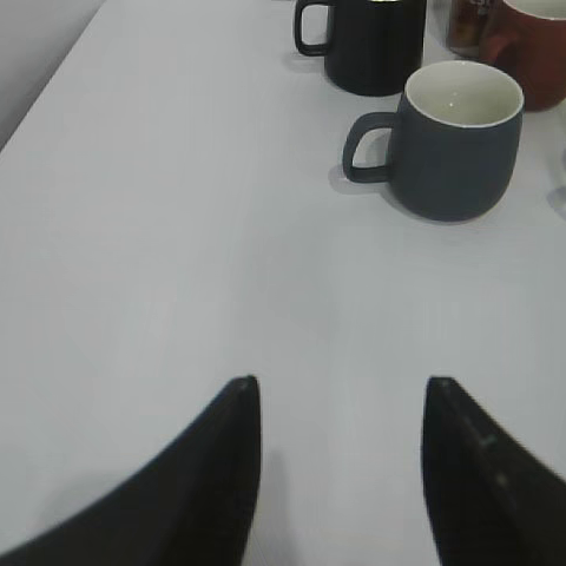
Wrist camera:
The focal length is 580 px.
The in-plane displacement between the gripper axis and the maroon mug amounts to 16.0cm to the right and 7.4cm up.
In the gripper's forward direction, the gap from the tips to the maroon mug measures 39.8cm.
